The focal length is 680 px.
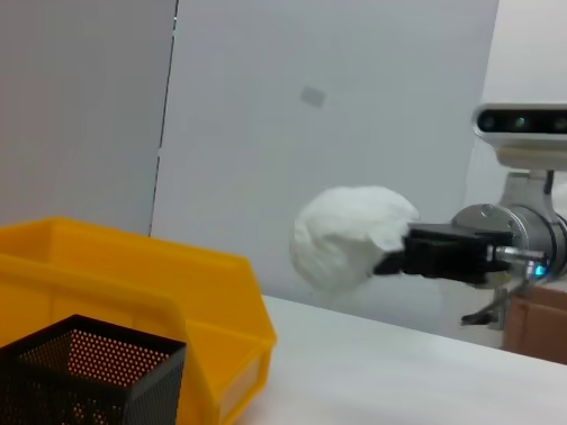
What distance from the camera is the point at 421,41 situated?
837 millimetres

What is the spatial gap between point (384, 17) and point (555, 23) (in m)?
1.846

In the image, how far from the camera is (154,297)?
416mm

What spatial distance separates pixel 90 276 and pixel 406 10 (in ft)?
1.846

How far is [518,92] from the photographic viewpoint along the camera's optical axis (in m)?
2.516

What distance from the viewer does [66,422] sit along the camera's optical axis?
1.031ft

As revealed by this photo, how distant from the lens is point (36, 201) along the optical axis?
67.4 centimetres

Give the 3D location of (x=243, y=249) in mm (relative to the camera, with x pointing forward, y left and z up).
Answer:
(914, 53, -49)

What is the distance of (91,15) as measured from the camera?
709 mm

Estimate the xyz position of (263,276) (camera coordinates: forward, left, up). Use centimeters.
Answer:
(91.2, 2.6, -8.5)

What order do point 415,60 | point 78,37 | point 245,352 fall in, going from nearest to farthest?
point 245,352 → point 78,37 → point 415,60

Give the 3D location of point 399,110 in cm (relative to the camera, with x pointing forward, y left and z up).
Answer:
(85.1, -14.3, 12.6)

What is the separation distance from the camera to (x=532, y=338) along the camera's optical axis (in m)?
2.420

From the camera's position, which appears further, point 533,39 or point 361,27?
point 533,39

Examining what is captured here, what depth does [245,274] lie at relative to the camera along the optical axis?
53.7 cm

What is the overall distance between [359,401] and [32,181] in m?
0.371

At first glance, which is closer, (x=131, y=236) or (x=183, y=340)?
(x=183, y=340)

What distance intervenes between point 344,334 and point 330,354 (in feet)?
0.238

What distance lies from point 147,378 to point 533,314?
2299 mm

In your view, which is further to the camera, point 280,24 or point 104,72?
point 280,24

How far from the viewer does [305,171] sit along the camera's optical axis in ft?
2.901

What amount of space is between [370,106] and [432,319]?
0.278m

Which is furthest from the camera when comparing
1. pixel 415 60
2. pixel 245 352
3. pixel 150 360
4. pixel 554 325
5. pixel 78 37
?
pixel 554 325
